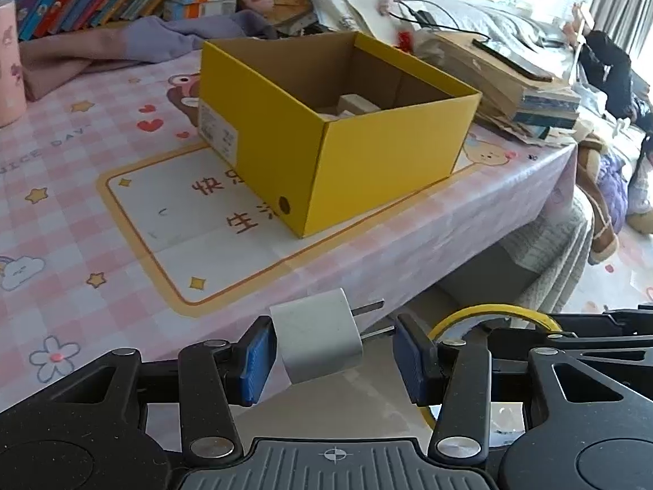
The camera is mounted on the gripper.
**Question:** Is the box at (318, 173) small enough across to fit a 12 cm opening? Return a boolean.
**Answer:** False

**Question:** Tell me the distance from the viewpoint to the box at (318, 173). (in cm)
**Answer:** About 33.2 cm.

